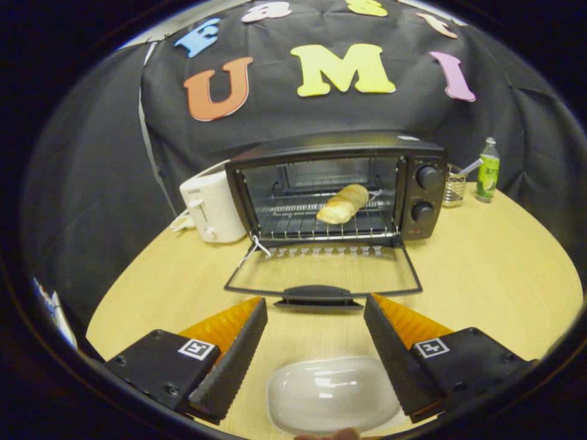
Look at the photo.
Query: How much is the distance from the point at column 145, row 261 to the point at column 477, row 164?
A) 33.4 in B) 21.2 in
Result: A
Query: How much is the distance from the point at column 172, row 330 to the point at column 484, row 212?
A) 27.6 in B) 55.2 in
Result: A
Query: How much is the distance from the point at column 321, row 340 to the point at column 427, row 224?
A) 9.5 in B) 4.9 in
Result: A
